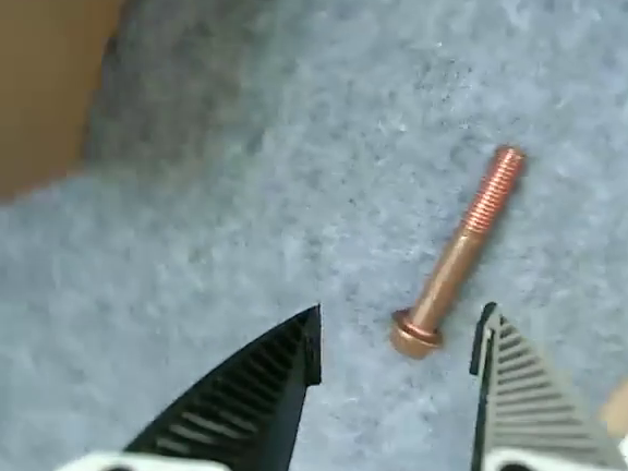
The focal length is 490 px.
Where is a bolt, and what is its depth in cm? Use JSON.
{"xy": [469, 237], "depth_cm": 15.8}
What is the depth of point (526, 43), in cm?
13.8
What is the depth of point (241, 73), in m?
0.141
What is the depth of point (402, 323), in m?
0.174
